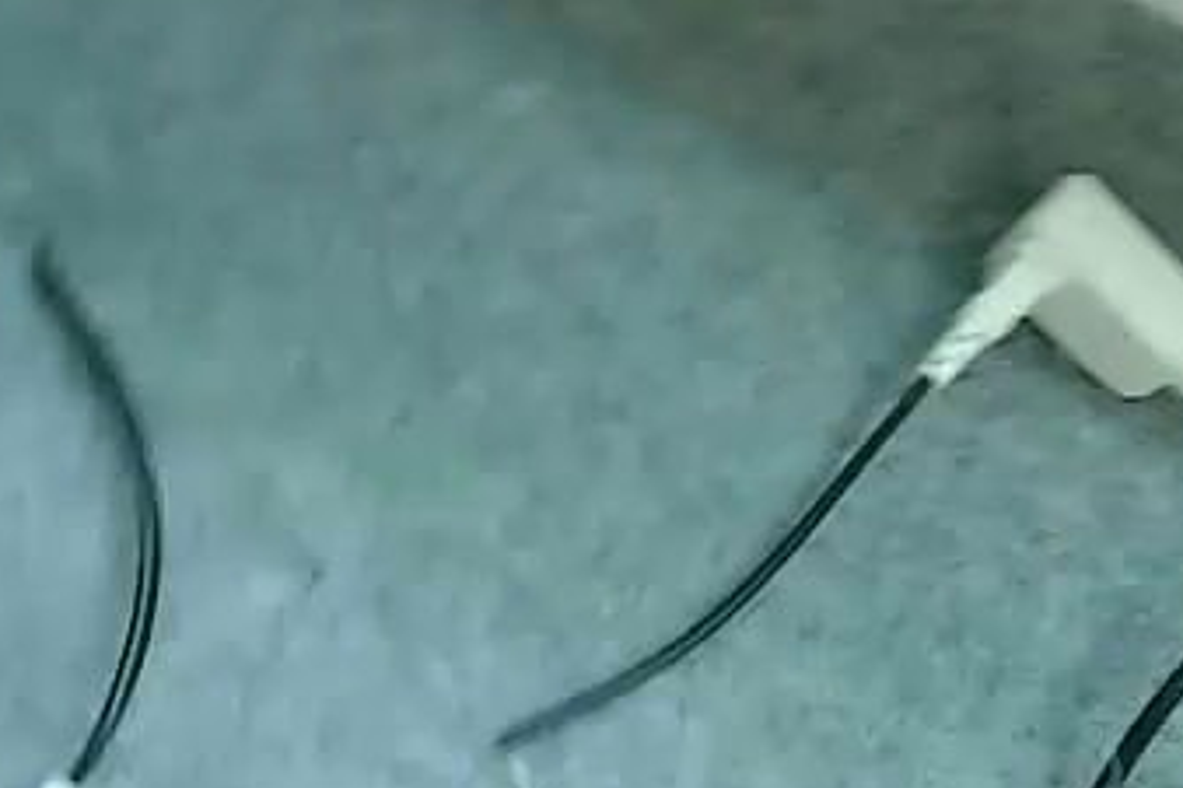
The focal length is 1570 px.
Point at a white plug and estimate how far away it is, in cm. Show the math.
Position in the image: (1076, 267)
Opposite edges: (1071, 359), (1081, 177)
Size in the image = sqrt((1081 - 1071)^2 + (359 - 177)^2) = 182 px
True size: about 4.1 cm
Depth = focal length * true size / size in the image = 1570 * 4.1 / 182 = 35.4 cm
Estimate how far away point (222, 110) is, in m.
0.36
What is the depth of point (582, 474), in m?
0.35
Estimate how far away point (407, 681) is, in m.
0.33
